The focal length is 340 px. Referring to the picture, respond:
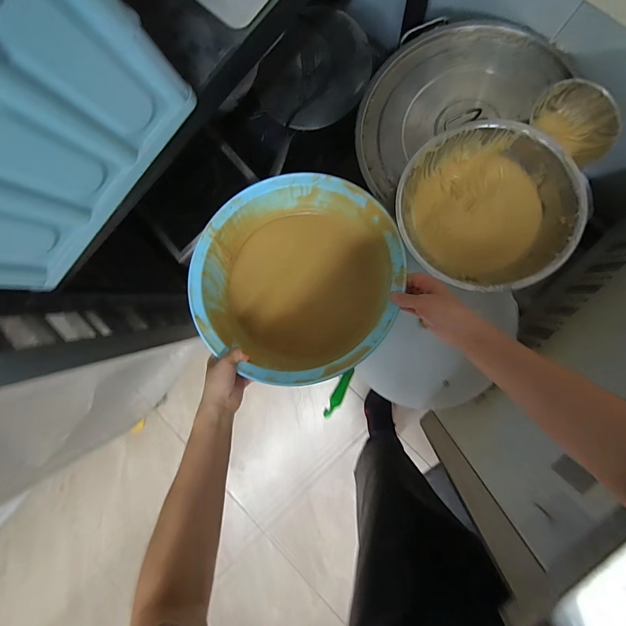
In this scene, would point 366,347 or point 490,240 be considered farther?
point 490,240

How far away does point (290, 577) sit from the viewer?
139.6 cm

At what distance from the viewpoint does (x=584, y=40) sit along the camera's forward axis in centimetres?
67.3

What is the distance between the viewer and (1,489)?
0.729 m

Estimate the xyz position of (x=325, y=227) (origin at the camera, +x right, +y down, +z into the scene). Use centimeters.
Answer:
(2.3, -17.4, 65.8)

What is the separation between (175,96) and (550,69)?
32.25 inches

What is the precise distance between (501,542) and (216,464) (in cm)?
39.9

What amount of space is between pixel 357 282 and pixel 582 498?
432mm

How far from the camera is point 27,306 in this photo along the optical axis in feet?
1.794

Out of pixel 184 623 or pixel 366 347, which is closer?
pixel 184 623

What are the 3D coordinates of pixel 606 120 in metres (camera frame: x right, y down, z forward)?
(0.577, -0.384, 0.666)

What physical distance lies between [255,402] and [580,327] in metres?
0.994

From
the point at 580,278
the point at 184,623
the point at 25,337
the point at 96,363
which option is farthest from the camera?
the point at 580,278

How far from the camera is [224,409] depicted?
0.493m

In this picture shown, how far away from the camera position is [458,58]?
724 mm

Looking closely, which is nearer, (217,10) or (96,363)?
(217,10)

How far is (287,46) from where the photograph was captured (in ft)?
2.733

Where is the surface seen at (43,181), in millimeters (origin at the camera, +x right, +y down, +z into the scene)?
(-312, -153, 362)

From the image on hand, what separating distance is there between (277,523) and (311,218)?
1230 millimetres

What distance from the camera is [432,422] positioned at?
934mm

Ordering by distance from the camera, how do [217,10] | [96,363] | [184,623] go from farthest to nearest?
[96,363] > [217,10] > [184,623]

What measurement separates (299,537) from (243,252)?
1.198 metres

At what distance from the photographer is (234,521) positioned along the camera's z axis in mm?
1403
